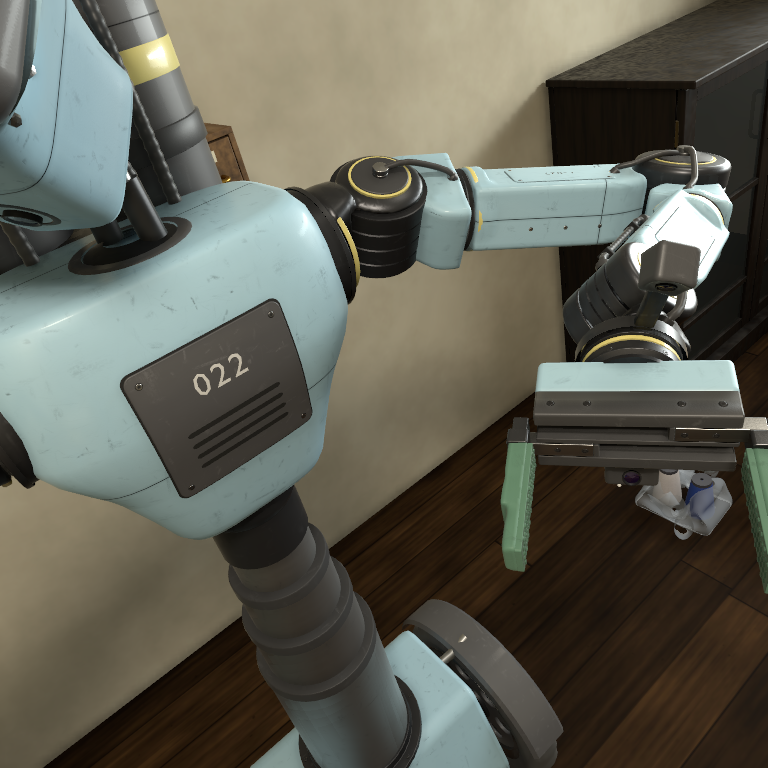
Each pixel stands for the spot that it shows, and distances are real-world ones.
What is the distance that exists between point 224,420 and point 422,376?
1.298 metres

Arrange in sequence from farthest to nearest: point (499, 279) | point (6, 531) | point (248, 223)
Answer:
point (499, 279)
point (6, 531)
point (248, 223)

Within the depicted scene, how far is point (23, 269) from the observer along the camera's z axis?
52.8 cm

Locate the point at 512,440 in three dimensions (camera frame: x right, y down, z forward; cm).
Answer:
(7.6, 3.4, 38.1)

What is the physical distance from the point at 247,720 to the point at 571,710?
28.14 inches

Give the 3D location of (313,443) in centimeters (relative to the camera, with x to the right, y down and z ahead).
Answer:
(-7.0, 5.9, 63.2)

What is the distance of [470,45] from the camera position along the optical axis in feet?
4.961

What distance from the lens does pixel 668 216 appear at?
0.535 m

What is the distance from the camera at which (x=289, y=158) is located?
4.355 feet

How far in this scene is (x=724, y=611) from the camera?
1.416 meters

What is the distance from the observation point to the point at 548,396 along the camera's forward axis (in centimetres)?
38.6

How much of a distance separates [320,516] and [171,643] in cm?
47.8

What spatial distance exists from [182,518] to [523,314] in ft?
5.196

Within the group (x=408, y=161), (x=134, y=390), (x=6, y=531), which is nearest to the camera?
(x=134, y=390)

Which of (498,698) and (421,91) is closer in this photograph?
(498,698)

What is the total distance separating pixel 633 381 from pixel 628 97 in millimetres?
1429

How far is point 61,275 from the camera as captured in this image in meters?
0.495

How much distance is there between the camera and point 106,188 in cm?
43.0

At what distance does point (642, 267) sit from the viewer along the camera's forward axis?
1.192ft

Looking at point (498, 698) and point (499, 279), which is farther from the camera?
point (499, 279)

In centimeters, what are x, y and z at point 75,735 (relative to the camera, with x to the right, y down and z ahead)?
(-72.0, 82.1, 149.6)

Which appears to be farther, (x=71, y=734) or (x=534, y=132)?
(x=534, y=132)

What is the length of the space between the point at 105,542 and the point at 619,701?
3.687ft
